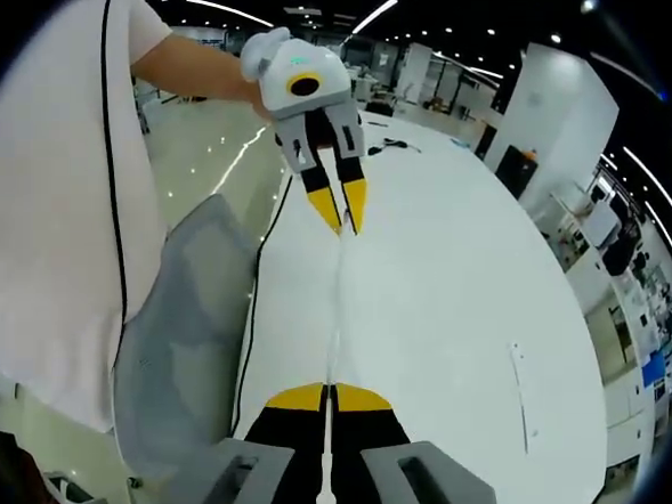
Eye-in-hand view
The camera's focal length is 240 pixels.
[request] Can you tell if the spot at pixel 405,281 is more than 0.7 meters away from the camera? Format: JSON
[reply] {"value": false}
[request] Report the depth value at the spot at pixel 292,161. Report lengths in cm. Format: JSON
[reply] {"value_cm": 21.3}
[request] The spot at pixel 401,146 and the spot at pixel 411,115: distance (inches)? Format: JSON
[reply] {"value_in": 185.6}
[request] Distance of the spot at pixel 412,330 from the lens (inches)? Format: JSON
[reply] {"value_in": 16.8}
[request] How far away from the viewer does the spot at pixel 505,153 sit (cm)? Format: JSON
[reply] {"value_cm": 207.5}
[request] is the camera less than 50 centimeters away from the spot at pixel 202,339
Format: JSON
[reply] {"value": true}
